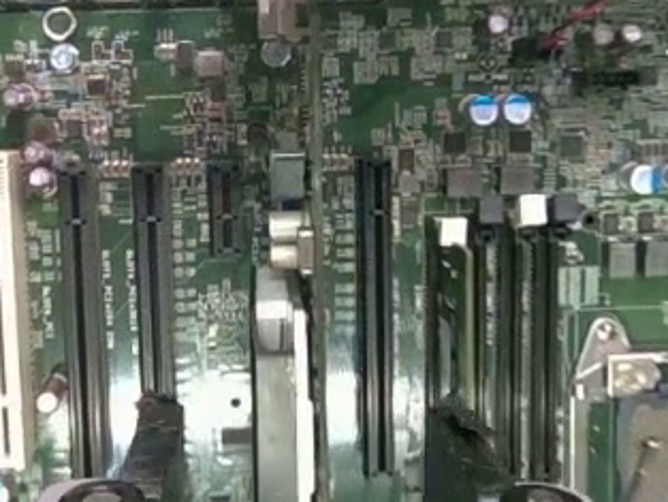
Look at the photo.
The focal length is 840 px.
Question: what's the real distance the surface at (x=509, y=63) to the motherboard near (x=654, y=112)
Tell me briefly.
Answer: About 0.044 meters apart.

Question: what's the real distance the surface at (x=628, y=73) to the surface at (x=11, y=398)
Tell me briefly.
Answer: About 0.188 meters apart.

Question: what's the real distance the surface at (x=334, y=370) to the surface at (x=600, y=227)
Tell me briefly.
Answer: About 0.086 meters apart.

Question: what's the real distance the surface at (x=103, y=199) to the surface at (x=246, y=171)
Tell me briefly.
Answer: About 0.040 meters apart.

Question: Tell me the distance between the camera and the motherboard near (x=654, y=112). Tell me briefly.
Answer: About 0.242 meters from the camera.

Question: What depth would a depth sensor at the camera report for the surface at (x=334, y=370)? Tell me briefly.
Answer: About 0.244 meters from the camera.

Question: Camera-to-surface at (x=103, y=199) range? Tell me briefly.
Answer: Estimated at 0.229 meters.

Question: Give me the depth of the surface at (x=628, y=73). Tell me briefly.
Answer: It's roughly 0.231 meters from the lens.

